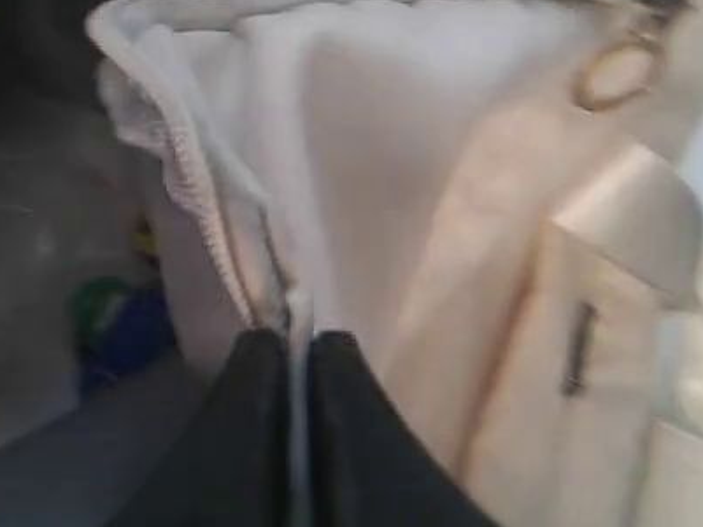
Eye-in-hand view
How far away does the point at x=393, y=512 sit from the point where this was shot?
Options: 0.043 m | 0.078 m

0.078 m

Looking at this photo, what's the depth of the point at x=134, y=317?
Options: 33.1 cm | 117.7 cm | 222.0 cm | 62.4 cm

33.1 cm

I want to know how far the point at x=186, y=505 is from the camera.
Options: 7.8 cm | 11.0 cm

7.8 cm

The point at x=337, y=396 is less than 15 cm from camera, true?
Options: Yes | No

Yes

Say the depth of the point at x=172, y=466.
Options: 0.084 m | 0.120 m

0.084 m

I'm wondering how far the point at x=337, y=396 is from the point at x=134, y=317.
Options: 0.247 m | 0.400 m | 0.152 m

0.247 m

